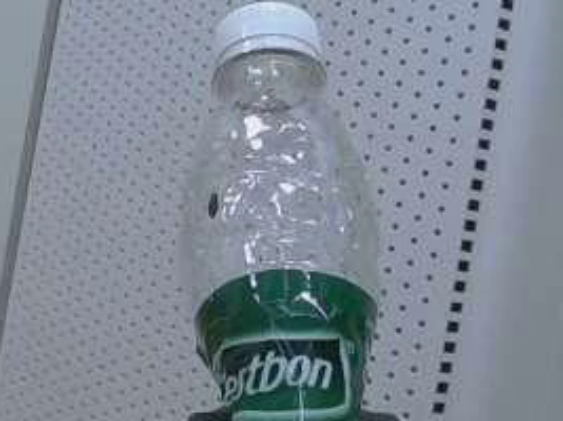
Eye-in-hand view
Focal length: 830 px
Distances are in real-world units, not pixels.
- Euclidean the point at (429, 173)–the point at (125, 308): 12.7 inches
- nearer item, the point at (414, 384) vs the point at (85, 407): the point at (414, 384)
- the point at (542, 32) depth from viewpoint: 22.4 inches
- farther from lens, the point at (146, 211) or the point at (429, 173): the point at (146, 211)
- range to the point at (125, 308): 29.8 inches
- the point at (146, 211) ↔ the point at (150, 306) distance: 3.5 inches
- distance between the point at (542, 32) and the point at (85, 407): 20.4 inches
